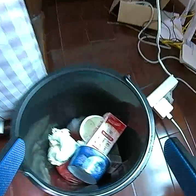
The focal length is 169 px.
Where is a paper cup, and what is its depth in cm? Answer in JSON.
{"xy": [89, 123], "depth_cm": 38.2}
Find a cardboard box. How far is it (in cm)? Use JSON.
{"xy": [136, 8], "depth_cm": 66.9}
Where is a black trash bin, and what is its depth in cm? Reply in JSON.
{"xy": [37, 101], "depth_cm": 31.8}
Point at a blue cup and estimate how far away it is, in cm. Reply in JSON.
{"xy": [89, 163], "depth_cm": 30.4}
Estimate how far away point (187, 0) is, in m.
0.711
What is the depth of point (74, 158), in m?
0.323
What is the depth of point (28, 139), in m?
0.306
